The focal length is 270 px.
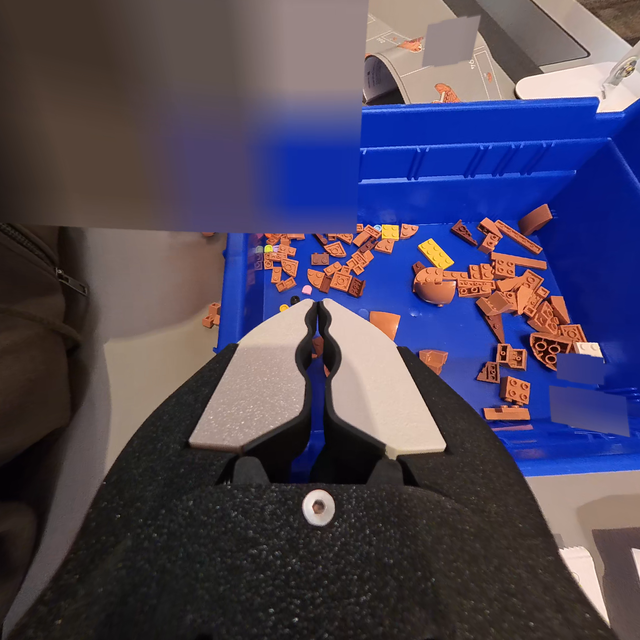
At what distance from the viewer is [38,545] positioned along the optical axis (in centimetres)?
17.7

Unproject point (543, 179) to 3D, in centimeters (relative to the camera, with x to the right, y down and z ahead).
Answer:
(18.4, -11.6, 22.3)

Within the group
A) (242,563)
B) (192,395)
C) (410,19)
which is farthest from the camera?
(410,19)

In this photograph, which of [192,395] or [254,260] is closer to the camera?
[192,395]

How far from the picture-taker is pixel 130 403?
210mm

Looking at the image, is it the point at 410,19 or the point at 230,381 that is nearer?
the point at 230,381

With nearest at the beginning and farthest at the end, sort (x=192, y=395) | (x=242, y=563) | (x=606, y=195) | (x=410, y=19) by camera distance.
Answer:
(x=242, y=563)
(x=192, y=395)
(x=606, y=195)
(x=410, y=19)

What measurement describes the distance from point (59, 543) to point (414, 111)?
367 mm

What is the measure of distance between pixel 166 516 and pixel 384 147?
0.23m

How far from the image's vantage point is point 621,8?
1925mm

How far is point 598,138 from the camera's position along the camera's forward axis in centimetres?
19.7

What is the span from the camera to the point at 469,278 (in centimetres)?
24.1

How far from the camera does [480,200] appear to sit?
241 mm

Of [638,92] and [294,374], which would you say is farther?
[638,92]

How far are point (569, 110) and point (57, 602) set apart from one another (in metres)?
0.31

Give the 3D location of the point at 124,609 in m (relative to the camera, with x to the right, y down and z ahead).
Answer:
(-0.028, 0.041, 0.038)

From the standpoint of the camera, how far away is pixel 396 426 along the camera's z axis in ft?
0.23

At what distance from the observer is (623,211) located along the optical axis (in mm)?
190

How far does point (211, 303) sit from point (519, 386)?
255 mm

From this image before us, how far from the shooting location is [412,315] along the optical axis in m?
0.23

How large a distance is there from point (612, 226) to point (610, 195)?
23 mm

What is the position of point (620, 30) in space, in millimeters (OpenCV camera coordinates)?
(2023, -1950, 1815)

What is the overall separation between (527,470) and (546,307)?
170 millimetres
